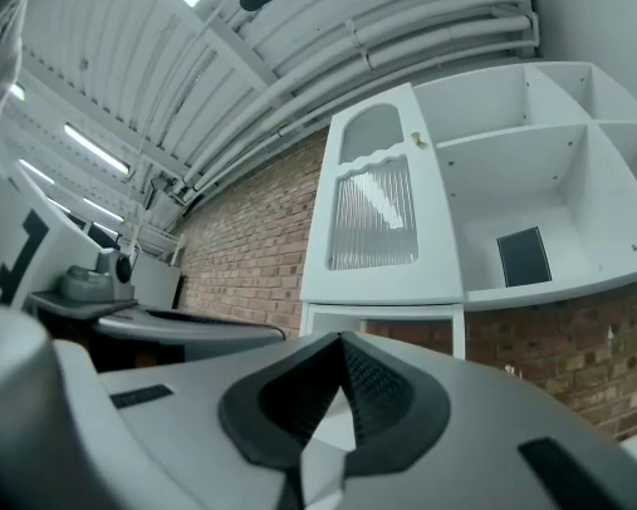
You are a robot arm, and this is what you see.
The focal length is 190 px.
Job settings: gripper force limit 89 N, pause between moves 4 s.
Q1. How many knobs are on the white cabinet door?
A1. One knob

Q2. Who is nearer to the camera, the spot at pixel (380, 179) or the spot at pixel (440, 202)?
A2. In the comparison between the spot at pixel (380, 179) and the spot at pixel (440, 202), the closer to the camera is the spot at pixel (440, 202).

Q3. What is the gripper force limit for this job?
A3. The gripper force limit is 89 N.

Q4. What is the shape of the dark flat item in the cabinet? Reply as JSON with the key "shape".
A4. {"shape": "rectangular"}

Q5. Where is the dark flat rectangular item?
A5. It is inside an open compartment of the white cabinet, to the right of the glass-panelled door.

Q6. Could you figure out which of the spot at pixel (511, 254) and the spot at pixel (336, 162) is farther away?
A6. As for the spot at pixel (511, 254) and the spot at pixel (336, 162), the farther away is the spot at pixel (336, 162).

Q7. How far into the scene is the spot at pixel (215, 293), counting from the camera?
A7. The spot at pixel (215, 293) is at a depth of 1338 millimeters.

Q8. Which is the far one, the small knob located at (417, 138) or the spot at pixel (424, 280)?
A8. When the small knob located at (417, 138) and the spot at pixel (424, 280) are compared by camera distance, the farther is the small knob located at (417, 138).

